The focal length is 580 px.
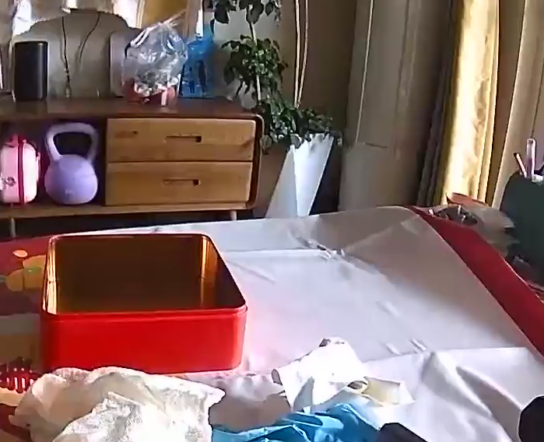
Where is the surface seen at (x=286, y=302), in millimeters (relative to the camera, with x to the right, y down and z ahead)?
(16, 90, 649)

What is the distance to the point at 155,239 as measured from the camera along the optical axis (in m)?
0.63

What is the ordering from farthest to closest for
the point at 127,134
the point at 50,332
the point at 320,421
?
the point at 127,134, the point at 50,332, the point at 320,421

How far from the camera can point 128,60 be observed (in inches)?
72.44

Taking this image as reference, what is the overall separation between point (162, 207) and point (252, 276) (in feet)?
4.06

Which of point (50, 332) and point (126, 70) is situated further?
point (126, 70)

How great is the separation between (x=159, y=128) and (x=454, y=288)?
1.30 metres

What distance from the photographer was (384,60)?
1971mm

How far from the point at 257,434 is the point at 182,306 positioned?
0.974ft

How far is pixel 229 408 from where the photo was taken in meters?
0.44

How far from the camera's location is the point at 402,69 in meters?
1.94

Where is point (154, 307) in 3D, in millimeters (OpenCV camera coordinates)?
(-131, 97, 638)

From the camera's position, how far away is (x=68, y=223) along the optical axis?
6.390 feet

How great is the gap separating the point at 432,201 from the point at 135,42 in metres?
1.12

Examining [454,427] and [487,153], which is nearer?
[454,427]

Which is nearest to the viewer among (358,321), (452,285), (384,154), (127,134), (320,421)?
(320,421)

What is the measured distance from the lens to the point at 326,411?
1.374 ft

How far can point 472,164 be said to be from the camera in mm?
1905

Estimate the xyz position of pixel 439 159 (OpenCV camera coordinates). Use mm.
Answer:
(576, -216, 1939)

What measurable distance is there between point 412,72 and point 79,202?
120.0 centimetres

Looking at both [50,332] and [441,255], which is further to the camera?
[441,255]

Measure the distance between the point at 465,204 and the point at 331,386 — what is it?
535 millimetres

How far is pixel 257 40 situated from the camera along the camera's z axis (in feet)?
6.54
